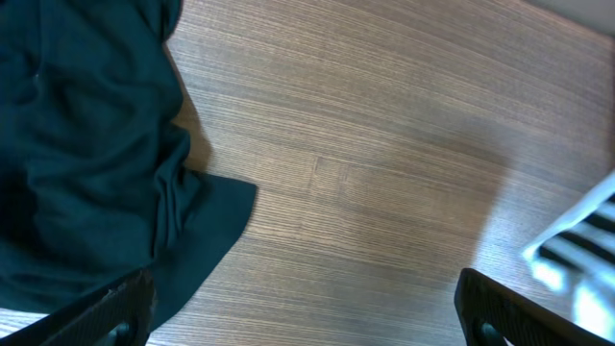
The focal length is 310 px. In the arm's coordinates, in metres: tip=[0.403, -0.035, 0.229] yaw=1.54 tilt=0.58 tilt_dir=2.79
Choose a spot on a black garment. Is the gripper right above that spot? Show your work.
Black garment: pixel (110, 211)
Spot straight below the gripper: (261, 224)
Error right in the image: about -0.126 m
Error up in the image: about 0.015 m
Image right, in the arm's axes = (cos(yaw), sin(yaw)) = (cos(1.54), sin(1.54)) = (0.031, 1.000)
Image up, in the arm's axes = (-sin(yaw), cos(yaw)) = (-1.000, 0.031)
Move = error right * image right + error up * image up = -0.126 * (0.031, 1.000) + 0.015 * (-1.000, 0.031) = (-0.019, -0.126) m
New position = tip + move = (0.403, -0.035) + (-0.019, -0.126) = (0.384, -0.161) m
Distance to move = sqrt((-0.019)^2 + (-0.126)^2) = 0.127 m
Lined up (within 0.02 m)? 0.127 >= 0.02, so no
